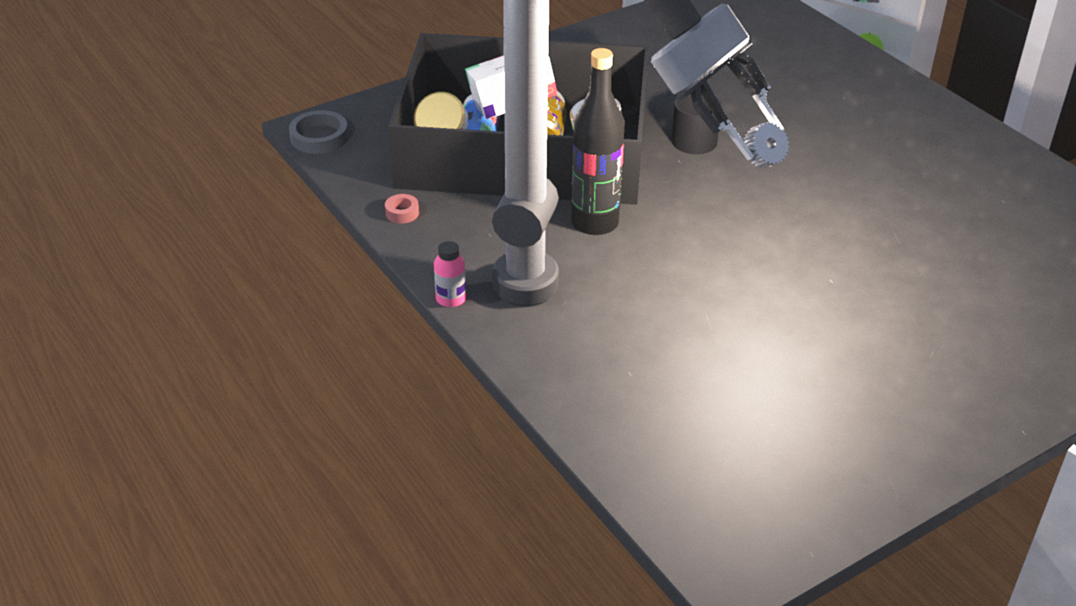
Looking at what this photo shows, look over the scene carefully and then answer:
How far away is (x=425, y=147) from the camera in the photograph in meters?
2.10

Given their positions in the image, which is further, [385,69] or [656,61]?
[385,69]

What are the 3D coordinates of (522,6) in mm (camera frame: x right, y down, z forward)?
(-19, -369, 1642)

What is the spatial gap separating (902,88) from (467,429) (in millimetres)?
1256

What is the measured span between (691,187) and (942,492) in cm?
70.8

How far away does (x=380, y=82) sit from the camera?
421.7 cm

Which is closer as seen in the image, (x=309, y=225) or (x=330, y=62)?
(x=309, y=225)

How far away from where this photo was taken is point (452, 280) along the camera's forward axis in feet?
6.25

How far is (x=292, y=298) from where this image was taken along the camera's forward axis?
340.9cm

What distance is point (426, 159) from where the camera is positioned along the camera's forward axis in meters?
2.12

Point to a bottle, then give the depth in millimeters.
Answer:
[450, 275], 1898 millimeters

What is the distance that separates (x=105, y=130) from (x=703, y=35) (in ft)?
9.20

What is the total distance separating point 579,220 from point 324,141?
1.561 ft

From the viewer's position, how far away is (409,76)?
2201mm

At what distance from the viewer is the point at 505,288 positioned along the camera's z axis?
1.93 m

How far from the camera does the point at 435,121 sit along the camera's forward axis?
2.14 metres

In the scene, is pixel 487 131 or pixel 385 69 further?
pixel 385 69

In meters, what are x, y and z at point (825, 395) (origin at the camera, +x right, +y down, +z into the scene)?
(0.392, 0.126, 1.801)
